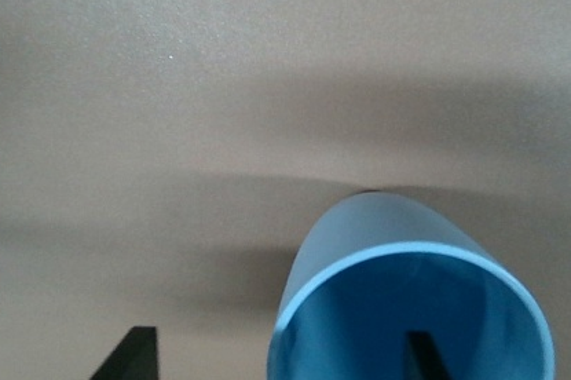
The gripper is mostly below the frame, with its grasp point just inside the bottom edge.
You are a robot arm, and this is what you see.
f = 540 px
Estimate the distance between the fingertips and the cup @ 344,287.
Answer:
92 mm
